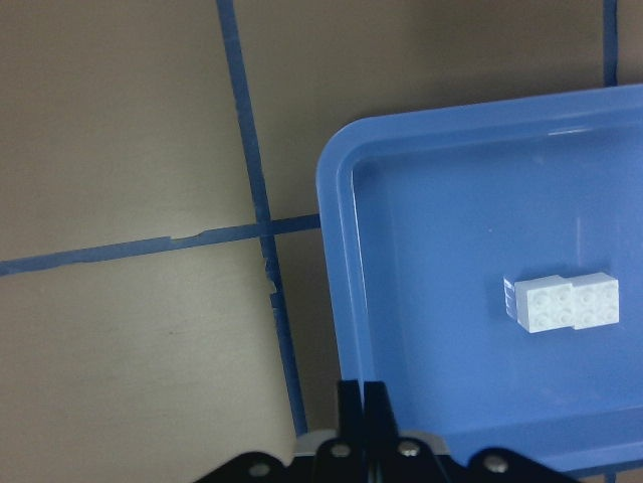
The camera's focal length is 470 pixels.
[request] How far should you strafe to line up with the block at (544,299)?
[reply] Best guess: 5.3 inches to the right.
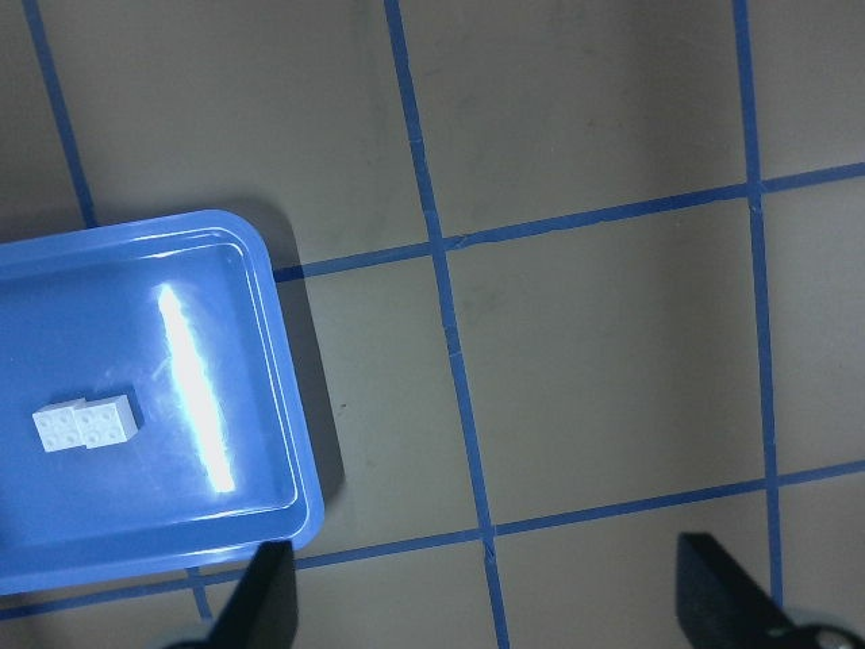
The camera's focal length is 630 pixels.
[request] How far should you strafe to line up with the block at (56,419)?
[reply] Best guess: 11.7 inches to the left.
